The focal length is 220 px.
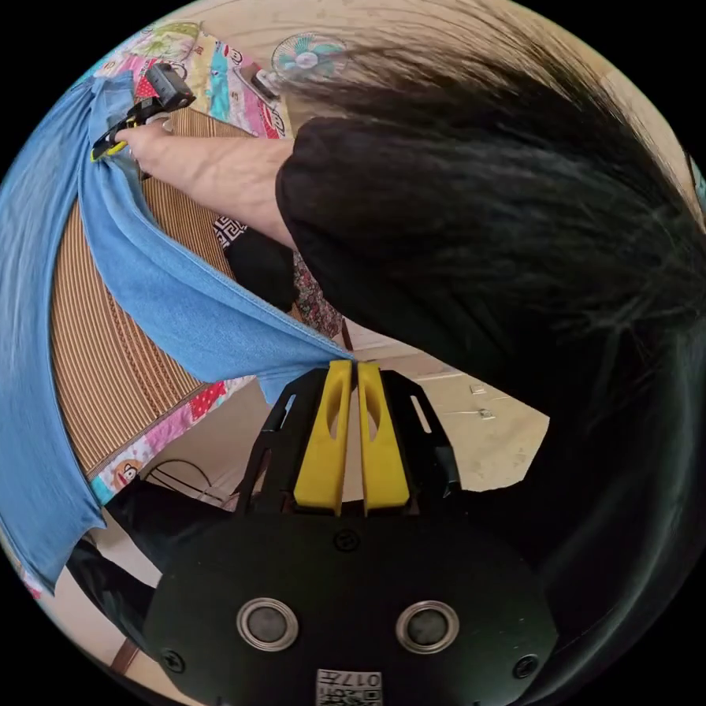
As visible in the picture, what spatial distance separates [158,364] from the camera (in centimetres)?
35.4

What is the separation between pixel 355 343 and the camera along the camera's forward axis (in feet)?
9.27

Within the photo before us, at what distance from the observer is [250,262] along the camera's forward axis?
57.7cm

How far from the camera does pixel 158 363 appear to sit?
1.162 ft

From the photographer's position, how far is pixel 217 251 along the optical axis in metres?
0.50

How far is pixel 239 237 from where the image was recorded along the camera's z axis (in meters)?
0.54

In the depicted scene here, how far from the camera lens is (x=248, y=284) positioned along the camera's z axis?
1.911 feet

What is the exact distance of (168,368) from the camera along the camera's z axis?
373mm
